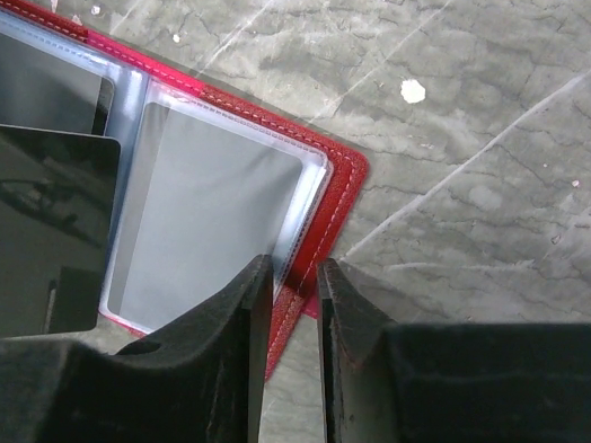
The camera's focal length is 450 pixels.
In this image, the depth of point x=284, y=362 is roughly 17.4 cm.
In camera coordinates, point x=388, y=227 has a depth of 14.5 cm.
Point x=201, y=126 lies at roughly 14.3 cm from the camera.
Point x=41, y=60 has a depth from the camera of 14.3 cm.
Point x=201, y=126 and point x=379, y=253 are 7.2 cm apart.
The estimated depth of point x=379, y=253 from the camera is 14.9 cm.
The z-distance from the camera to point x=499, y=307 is 14.6 cm.
